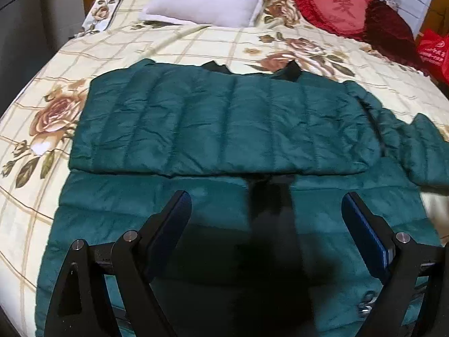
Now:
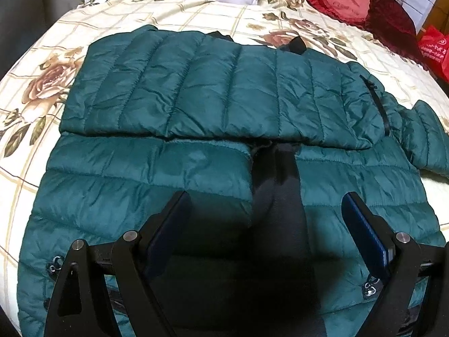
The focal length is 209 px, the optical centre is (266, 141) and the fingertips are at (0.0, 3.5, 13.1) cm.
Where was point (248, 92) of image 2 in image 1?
[243, 129]
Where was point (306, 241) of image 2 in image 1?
[301, 265]
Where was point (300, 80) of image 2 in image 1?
[295, 109]
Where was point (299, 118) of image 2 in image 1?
[293, 151]
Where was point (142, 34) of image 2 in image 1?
[140, 71]
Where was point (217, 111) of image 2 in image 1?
[214, 150]
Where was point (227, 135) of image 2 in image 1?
[225, 172]
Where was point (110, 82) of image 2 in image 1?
[113, 122]
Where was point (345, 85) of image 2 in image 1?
[340, 109]
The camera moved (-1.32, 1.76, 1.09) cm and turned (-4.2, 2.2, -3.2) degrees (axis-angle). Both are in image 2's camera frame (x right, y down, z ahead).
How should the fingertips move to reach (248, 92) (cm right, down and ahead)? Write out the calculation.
In image 1: (243, 129)
Lens distortion: small
Without the rotation = (243, 129) rotated by (4.2, -2.2, 3.2) degrees = (236, 112)
Parallax in y = 112 − 92 = 20 px
Pixels from centre = 112 − 141 = -29 px
Depth = (focal length × move down − pixels from centre × move ahead) ÷ parallax = (209 × 1.76 − (-29) × 1.09) ÷ 20 = (367.84 − (-31.61)) ÷ 20 = 399.45 ÷ 20 = 20.0 cm
Right of the camera = (x − centre x) × depth ÷ focal length = (248 − 266) × 20.0 ÷ 209 = -1.7 cm
Down from the camera = (y − centre y) × depth ÷ focal length = (92 − 141) × 20.0 ÷ 209 = -4.7 cm
Offset = (right, down, depth) − fingertips = (-1.7, -4.7, 20.0) − (0.0, 3.5, 13.1) = (-1.7, -8.2, 6.9) cm
Between the fingers? no
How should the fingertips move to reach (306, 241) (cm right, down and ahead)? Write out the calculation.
In image 1: (301, 265)
Lens distortion: noticeable, but triangulation still works here
Without the rotation = (301, 265) rotated by (4.2, -2.2, 3.2) degrees = (285, 246)
Parallax in x = 285 − 306 = -21 px
Pixels from centre = 285 − 266 = 19 px
Depth = (focal length × move right − pixels from centre × move ahead) ÷ parallax = (209 × (-1.32) − 19 × 1.09) ÷ (-21) = (-275.88 − 20.71) ÷ (-21) = -296.59 ÷ (-21) = 14.1 cm
Right of the camera ≈ 3.0 cm
Down from the camera ≈ 7.5 cm
Offset = (right, down, depth) − fingertips = (3.0, 7.5, 14.1) − (0.0, 3.5, 13.1) = (3.0, 4.0, 1.0) cm
Between the fingers? no
